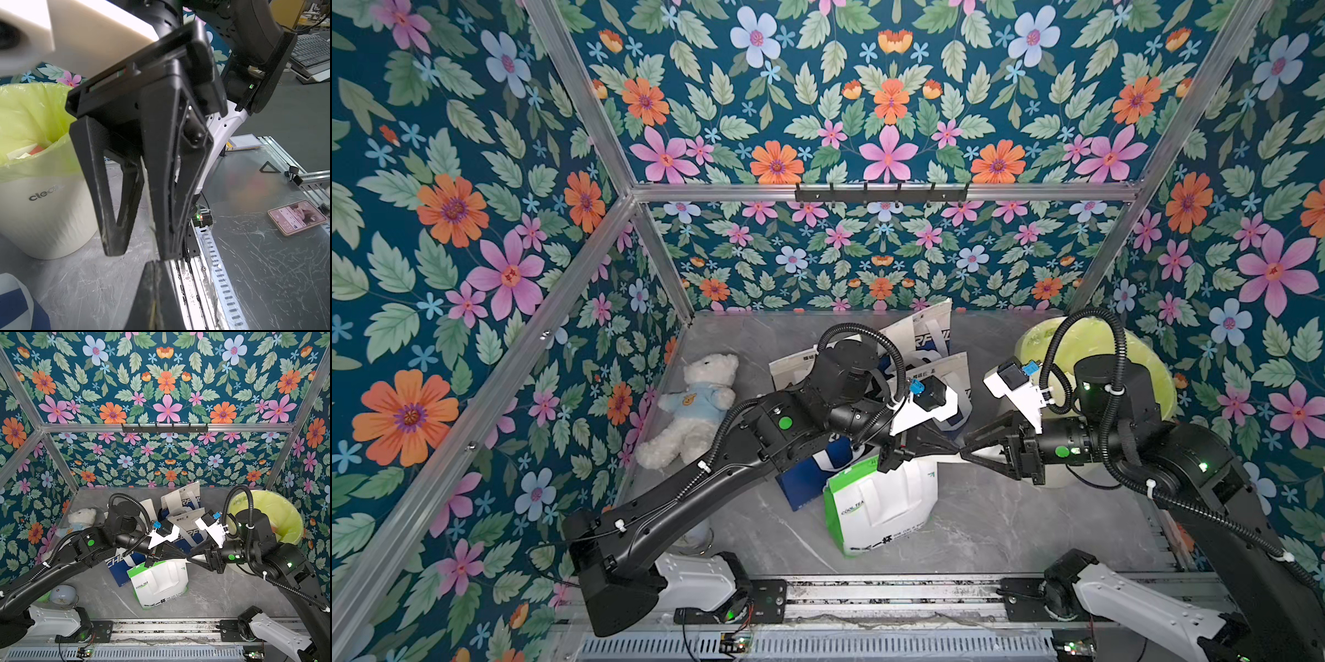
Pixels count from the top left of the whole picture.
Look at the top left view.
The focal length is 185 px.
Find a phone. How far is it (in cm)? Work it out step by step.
Position in the image: (297, 216)
Opposite edges: (292, 203), (302, 230)
Apparent size = sqrt((302 - 292)**2 + (230 - 203)**2) = 29 px
Real size ~ 8.4 cm
Distance = focal length * real size / apparent size = 185 * 8.4 / 29 = 53.6 cm
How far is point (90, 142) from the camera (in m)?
0.117
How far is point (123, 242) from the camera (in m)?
0.133
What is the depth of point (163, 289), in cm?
7.4
